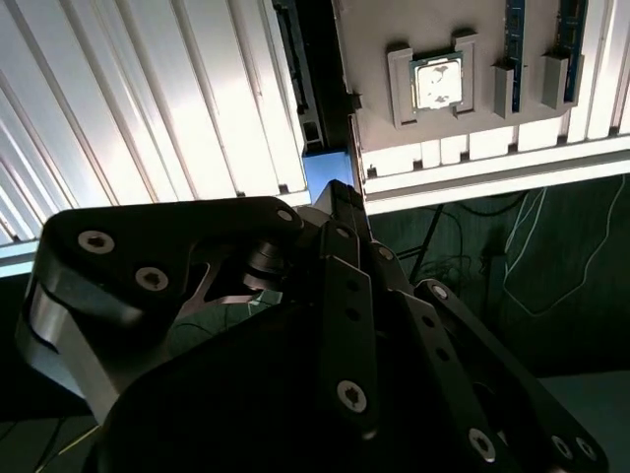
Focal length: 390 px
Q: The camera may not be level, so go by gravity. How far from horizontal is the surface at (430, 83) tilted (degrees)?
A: ~1°
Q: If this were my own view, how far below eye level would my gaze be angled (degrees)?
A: ~58°
